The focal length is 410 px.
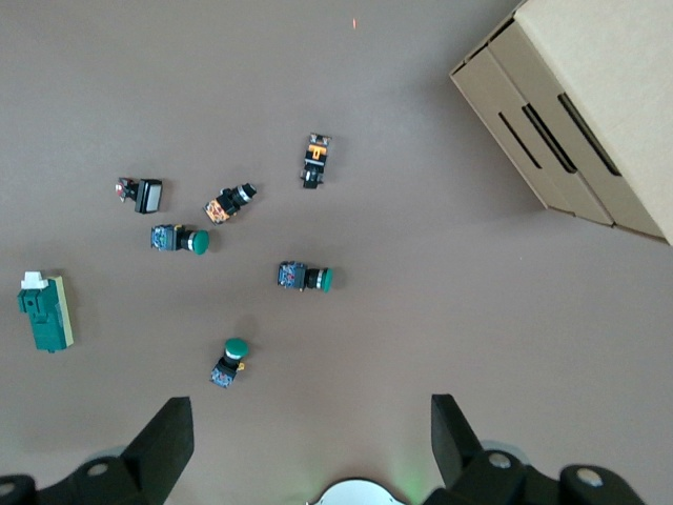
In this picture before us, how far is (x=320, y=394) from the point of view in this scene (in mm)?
687

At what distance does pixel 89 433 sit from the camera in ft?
2.395

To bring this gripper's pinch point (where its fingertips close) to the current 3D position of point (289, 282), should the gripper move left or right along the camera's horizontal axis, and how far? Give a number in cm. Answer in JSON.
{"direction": "left", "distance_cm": 6.3}

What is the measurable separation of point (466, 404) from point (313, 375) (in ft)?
0.852

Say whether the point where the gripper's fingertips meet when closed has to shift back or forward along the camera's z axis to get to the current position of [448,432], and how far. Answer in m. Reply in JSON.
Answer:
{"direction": "back", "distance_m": 0.041}

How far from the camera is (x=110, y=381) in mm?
703

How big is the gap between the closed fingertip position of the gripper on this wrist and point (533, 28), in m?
0.327

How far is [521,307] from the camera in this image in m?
0.634

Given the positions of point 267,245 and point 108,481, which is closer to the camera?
point 108,481

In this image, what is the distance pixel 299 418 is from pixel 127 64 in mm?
614

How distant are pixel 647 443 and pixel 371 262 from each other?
56.0 centimetres

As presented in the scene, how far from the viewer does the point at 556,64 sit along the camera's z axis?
12.67 inches

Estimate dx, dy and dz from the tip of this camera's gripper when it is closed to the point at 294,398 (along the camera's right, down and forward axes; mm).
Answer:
(-64, 186, 528)

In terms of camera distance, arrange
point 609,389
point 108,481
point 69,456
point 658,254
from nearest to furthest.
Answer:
1. point 108,481
2. point 658,254
3. point 609,389
4. point 69,456

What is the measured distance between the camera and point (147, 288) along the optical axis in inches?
25.92

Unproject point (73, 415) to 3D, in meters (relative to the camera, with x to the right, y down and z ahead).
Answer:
(-0.477, 0.289, 0.723)

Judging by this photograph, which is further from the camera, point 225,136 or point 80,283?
point 80,283

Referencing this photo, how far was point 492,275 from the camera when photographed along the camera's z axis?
62.4 cm

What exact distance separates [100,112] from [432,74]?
485 millimetres

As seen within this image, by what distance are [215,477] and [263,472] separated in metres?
0.091

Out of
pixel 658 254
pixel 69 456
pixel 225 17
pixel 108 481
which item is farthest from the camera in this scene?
pixel 69 456

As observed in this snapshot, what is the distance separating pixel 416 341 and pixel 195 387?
38.6cm

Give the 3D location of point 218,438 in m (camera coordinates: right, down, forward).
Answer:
(-0.215, 0.327, 0.719)

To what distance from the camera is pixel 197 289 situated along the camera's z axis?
654 millimetres

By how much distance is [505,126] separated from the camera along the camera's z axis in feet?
1.681

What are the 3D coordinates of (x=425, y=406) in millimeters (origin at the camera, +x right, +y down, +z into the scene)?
(145, 257, 683)

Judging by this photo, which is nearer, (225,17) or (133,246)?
(225,17)
